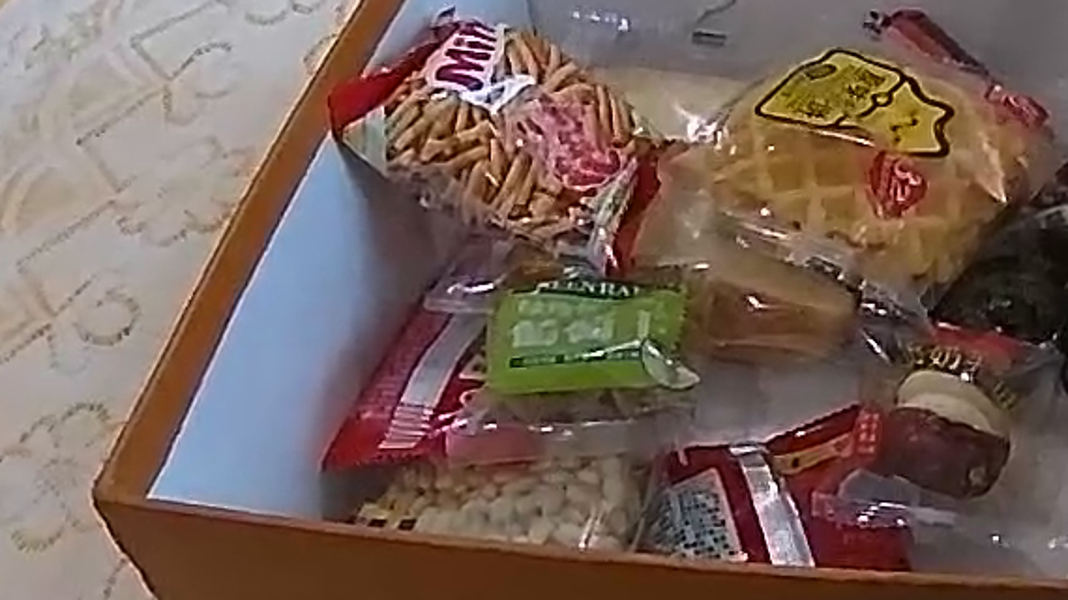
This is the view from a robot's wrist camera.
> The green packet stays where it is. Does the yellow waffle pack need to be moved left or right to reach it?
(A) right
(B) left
B
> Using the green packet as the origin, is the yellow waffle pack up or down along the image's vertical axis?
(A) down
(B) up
B
